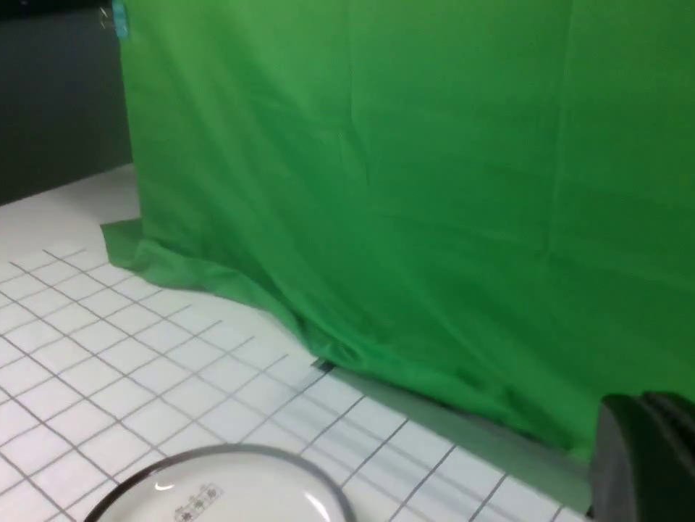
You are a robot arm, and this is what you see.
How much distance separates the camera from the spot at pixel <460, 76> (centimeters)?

Approx. 48.1 cm.

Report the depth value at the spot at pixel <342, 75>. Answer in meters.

Approx. 0.553 m.

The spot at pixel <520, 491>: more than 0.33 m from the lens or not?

Yes.

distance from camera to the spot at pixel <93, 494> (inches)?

Approx. 19.8 in.

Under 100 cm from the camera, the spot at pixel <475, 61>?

Yes.

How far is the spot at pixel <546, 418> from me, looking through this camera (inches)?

Approx. 21.1 in.

